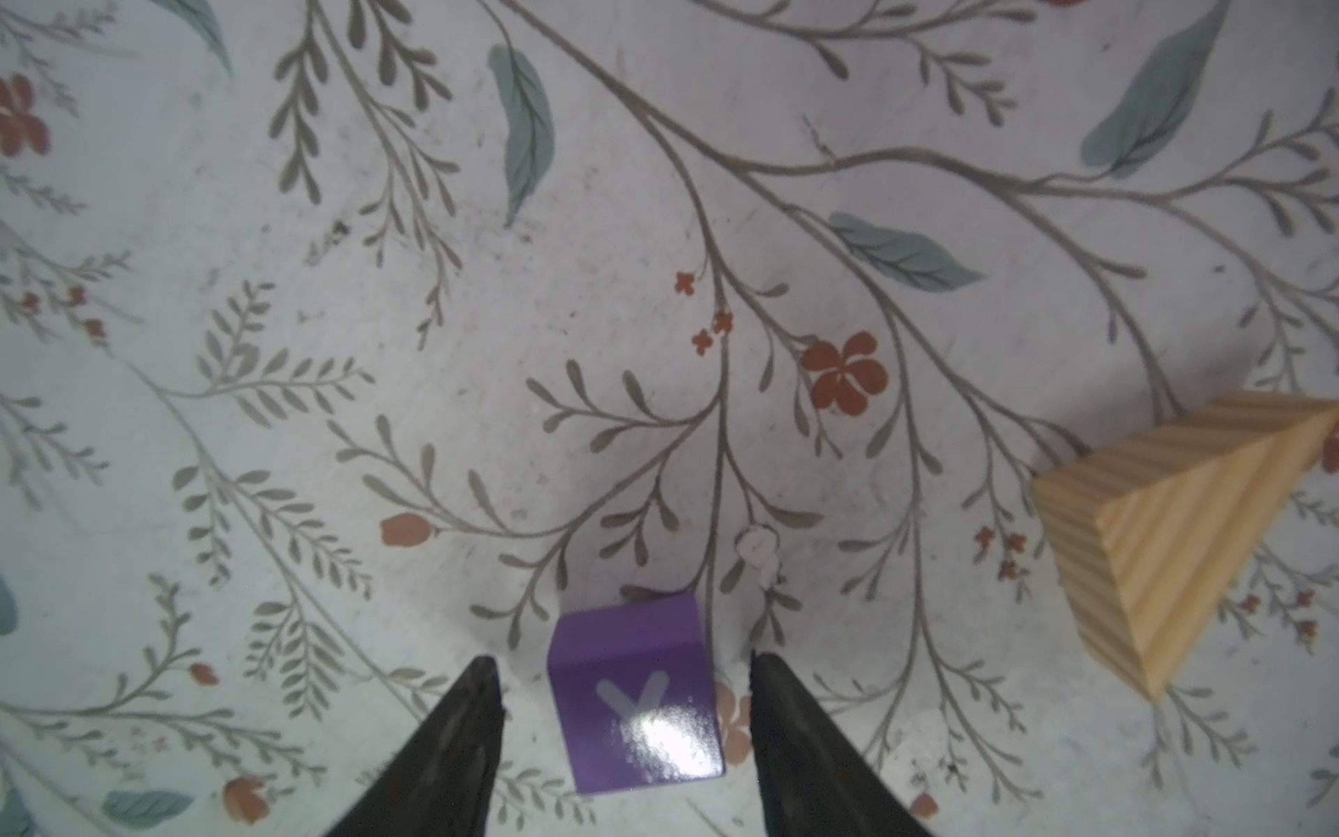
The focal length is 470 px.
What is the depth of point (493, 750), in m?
0.088
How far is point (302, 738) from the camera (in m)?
0.110
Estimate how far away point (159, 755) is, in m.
0.113
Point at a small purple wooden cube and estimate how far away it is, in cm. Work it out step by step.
Position in the image: (630, 667)
Edge pixels: (558, 710), (713, 683)
Size in pixels = sqrt((713 - 558)^2 + (710 - 683)^2) = 157 px
True size: about 3.0 cm
Depth = focal length * true size / size in pixels = 470 * 3.0 / 157 = 9.0 cm
